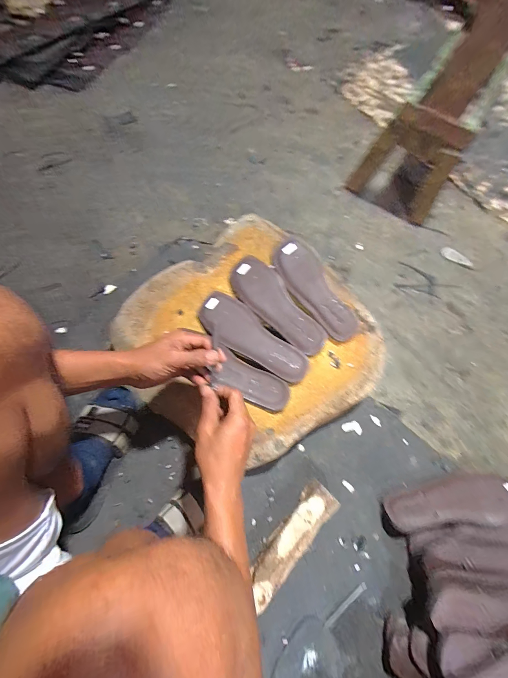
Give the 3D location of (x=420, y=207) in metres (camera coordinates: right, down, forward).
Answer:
(0.439, -0.348, 0.775)

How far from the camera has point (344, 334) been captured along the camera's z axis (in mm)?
577

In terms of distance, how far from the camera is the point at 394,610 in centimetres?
49.2

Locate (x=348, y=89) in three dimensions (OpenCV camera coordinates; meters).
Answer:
(0.311, -0.819, 0.962)

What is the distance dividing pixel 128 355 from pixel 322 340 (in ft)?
1.178

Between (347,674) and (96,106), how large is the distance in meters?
1.459

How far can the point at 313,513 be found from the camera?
0.511 m

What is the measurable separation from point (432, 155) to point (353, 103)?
0.449 m

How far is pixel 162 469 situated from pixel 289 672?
1.239ft

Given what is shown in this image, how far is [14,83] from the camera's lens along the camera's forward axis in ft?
2.933

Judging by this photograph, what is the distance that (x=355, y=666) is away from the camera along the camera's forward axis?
1.549 feet

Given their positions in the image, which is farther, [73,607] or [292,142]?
[292,142]

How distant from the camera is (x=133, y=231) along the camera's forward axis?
760 millimetres

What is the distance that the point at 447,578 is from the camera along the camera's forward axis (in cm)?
45.5

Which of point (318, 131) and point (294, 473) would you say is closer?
point (294, 473)

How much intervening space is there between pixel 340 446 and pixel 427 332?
0.353 metres

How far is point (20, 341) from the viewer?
212 mm

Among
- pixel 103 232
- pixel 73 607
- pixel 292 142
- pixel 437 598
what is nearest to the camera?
pixel 73 607

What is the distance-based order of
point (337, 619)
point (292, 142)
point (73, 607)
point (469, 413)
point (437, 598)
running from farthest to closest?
point (292, 142)
point (469, 413)
point (337, 619)
point (437, 598)
point (73, 607)

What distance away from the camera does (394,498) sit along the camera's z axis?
1.812ft

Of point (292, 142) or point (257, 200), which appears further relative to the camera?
point (292, 142)

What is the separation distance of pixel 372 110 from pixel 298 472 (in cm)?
108.9

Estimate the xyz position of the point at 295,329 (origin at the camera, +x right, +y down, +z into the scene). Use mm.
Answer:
(85, -19, 597)
